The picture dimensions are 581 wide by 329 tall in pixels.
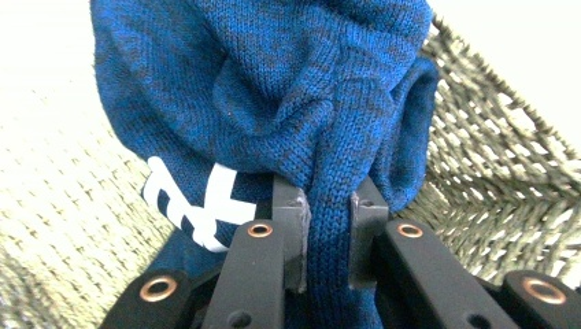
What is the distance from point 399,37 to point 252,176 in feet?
0.21

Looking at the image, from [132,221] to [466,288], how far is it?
0.21 meters

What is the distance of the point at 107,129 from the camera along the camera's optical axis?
211mm

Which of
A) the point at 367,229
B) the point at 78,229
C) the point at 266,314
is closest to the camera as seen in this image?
the point at 266,314

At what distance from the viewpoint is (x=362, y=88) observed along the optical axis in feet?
0.28

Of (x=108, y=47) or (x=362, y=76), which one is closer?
(x=362, y=76)

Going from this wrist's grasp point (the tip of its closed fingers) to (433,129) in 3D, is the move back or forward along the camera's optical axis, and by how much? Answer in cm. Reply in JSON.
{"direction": "forward", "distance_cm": 7.4}

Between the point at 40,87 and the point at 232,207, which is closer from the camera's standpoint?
the point at 232,207

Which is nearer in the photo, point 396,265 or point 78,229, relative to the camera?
point 396,265

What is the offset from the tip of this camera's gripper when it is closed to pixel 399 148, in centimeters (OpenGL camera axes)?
(3.5, 1.4, -0.8)

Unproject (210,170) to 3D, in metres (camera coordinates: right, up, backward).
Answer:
(-0.029, -0.002, -0.106)

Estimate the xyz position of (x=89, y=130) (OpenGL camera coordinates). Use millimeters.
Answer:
(-142, 24, -209)

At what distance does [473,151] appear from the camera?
17.1 centimetres

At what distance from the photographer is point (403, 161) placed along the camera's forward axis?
0.388 feet

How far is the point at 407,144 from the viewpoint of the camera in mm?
121

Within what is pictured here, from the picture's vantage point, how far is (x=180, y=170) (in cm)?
10.9

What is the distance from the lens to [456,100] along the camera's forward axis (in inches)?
6.11

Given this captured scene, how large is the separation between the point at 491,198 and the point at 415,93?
0.356 feet

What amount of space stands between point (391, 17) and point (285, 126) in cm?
4.6

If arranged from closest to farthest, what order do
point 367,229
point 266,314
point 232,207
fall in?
point 266,314, point 367,229, point 232,207

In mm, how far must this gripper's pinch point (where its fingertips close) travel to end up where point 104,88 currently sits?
93

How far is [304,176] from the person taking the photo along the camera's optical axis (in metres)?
0.09

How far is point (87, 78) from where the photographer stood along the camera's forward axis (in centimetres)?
21.6

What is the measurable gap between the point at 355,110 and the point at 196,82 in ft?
0.20

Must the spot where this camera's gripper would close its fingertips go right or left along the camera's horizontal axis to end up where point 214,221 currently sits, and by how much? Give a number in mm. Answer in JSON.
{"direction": "left", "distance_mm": 36}

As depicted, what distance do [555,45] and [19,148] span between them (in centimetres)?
44.3

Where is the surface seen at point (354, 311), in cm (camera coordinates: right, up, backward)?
(1.8, -4.1, -8.3)
